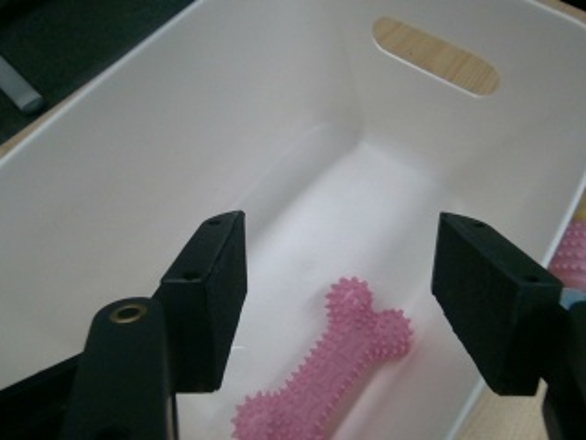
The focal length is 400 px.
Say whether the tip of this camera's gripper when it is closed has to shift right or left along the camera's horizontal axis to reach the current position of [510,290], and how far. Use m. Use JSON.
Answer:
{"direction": "right", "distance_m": 0.028}

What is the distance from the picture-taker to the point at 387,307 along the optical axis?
265 mm

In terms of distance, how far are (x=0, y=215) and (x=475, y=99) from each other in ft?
0.819

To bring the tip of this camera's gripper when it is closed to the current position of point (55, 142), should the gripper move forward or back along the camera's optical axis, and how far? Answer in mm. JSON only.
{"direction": "forward", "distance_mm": 58}

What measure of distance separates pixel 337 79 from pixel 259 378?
8.38 inches

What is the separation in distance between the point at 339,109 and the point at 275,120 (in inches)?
2.11

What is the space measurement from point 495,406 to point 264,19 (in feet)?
0.893

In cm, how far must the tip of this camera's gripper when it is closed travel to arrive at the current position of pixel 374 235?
18.1

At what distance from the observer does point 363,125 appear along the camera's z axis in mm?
311

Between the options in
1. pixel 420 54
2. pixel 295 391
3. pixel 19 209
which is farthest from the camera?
pixel 420 54

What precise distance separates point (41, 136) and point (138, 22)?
143.7 centimetres

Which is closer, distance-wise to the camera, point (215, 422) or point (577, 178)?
point (577, 178)

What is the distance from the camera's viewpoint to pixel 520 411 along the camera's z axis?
24.0cm

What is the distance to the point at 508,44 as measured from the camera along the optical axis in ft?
0.654

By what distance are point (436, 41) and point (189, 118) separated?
0.272m

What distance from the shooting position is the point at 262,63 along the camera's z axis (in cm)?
24.9

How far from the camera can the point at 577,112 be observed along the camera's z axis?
0.186 m

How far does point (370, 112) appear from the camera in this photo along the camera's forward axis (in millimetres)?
298

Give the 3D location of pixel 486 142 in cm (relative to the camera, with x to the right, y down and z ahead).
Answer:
(12.4, -5.0, 25.1)

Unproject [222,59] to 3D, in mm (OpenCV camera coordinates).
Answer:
(-39, -90, 224)

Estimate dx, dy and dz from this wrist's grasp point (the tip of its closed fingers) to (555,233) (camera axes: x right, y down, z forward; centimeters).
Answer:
(7.7, -0.3, 1.8)

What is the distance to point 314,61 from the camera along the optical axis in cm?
27.6

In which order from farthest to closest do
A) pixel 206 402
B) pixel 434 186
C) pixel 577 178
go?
1. pixel 434 186
2. pixel 206 402
3. pixel 577 178

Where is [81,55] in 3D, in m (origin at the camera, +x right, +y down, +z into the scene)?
(-0.694, -0.538, 1.314)

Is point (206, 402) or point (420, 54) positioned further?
point (420, 54)

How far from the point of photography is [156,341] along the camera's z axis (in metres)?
0.061

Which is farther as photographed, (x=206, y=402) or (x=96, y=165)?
(x=206, y=402)
